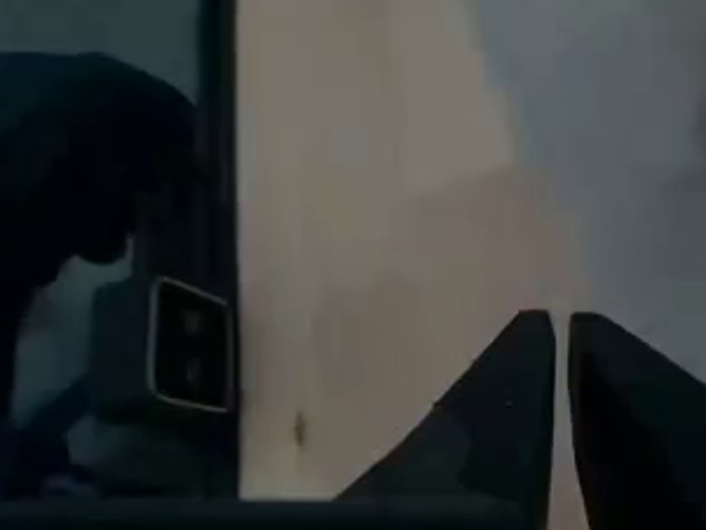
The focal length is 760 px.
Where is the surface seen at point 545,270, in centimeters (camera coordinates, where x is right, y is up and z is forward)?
(7.1, -0.2, 27.4)

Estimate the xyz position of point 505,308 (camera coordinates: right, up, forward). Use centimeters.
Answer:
(5.6, -1.6, 27.5)

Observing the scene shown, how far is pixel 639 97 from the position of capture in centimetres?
28.2

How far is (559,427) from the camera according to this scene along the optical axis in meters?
0.092

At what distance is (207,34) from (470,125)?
0.146m

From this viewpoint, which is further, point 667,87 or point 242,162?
point 242,162

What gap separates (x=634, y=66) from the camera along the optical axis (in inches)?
11.27

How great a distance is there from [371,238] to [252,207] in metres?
0.057

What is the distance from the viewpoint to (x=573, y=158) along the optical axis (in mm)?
284

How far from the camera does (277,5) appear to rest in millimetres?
365

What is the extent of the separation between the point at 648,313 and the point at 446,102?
0.122m

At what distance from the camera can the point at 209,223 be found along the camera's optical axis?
0.333m

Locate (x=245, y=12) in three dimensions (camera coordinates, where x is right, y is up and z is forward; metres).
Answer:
(-0.050, 0.121, 0.371)

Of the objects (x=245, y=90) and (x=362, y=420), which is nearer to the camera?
(x=362, y=420)

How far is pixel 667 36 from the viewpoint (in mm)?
285

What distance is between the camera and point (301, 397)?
29.4 cm

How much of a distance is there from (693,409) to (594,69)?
250 mm

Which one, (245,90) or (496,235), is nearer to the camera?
(496,235)

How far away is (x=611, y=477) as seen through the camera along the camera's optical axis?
0.078m

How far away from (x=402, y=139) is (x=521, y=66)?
0.191 feet

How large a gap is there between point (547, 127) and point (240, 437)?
0.166 metres
